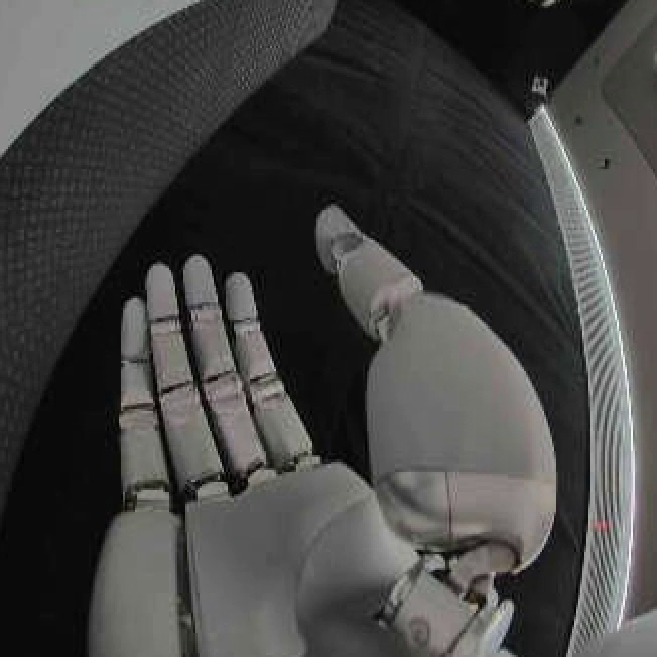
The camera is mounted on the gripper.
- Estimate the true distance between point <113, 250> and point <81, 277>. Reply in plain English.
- approx 0.043 m
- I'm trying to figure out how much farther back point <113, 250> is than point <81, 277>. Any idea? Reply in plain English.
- 0.035 m behind.
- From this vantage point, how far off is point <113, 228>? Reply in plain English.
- It's 0.195 m away.
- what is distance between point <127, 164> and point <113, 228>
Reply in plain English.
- That's roughly 0.051 m.
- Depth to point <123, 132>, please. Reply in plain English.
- Its depth is about 0.153 m.
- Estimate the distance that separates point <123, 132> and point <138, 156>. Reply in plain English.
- Roughly 0.033 m in a straight line.
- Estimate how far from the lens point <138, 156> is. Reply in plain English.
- 0.184 m.
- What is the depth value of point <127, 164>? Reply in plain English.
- Somewhere near 0.176 m.
